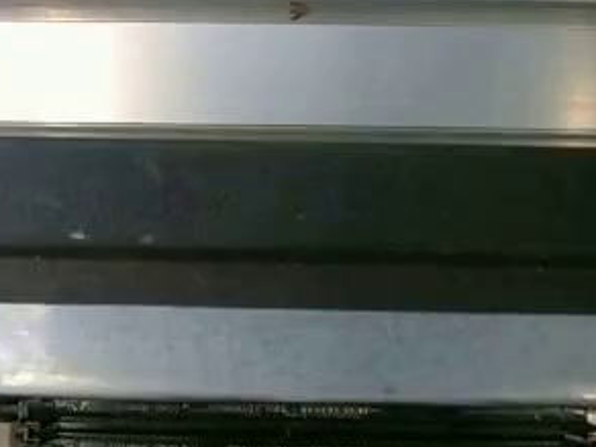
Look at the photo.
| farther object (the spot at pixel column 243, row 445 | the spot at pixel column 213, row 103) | The spot at pixel column 213, row 103. |
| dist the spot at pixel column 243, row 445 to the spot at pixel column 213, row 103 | 3.9 inches. |
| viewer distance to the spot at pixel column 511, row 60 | 9.6 inches. |
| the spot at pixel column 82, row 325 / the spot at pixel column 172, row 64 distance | 7.6 inches. |
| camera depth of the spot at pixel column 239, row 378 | 2.3 inches. |
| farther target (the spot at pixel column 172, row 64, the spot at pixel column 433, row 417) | The spot at pixel column 172, row 64. |
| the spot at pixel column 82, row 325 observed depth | 2.3 inches. |
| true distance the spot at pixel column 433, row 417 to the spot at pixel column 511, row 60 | 4.3 inches. |
